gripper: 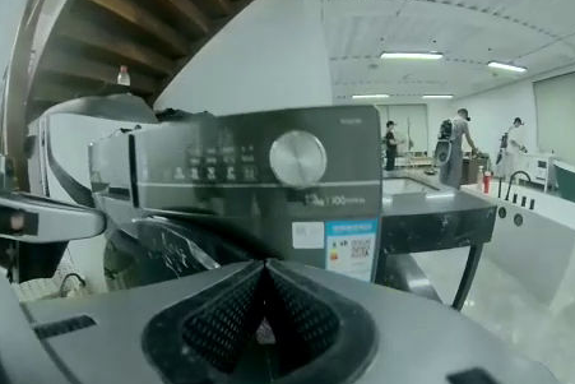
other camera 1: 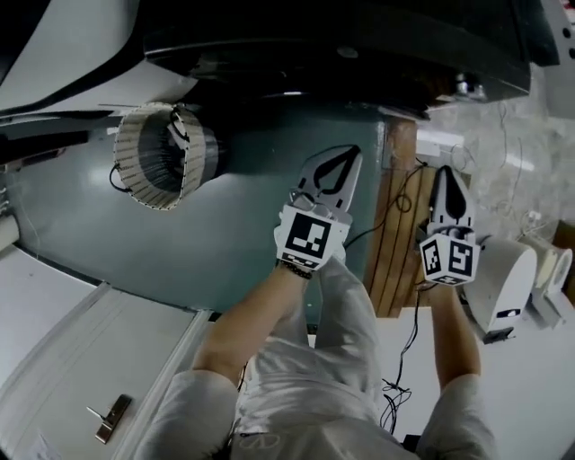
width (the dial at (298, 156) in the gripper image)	66 millimetres
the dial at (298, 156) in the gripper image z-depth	218 millimetres
